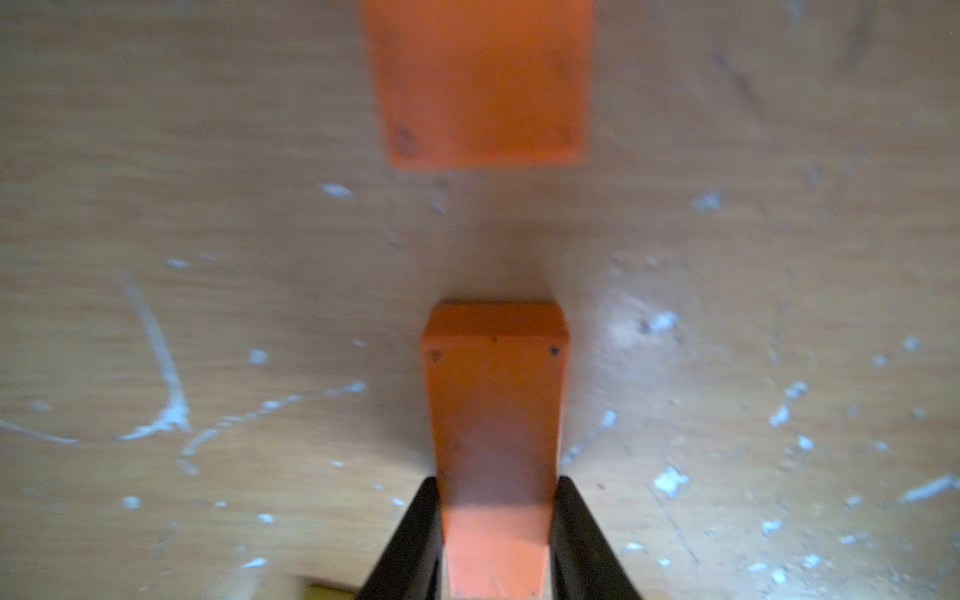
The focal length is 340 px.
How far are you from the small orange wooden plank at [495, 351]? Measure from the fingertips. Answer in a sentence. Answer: The Euclidean distance from the gripper fingertips to the small orange wooden plank at [495, 351] is 5.1 cm.
